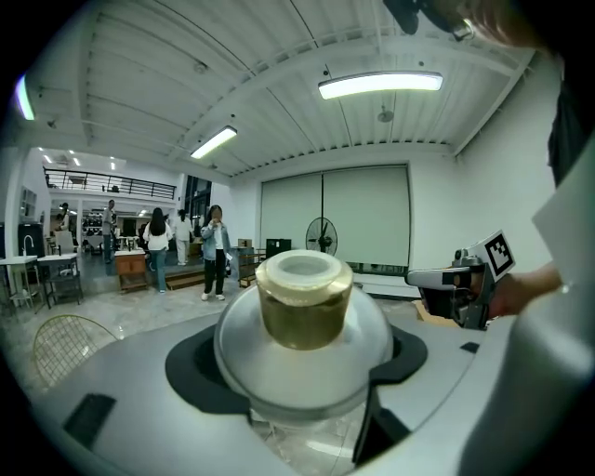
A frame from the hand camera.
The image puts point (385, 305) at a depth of 2.02 m.
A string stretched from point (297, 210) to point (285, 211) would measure 0.31 m.
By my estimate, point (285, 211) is 3.45 m from the camera.
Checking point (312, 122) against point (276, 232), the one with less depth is point (312, 122).
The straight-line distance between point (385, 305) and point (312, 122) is 3.20 m.
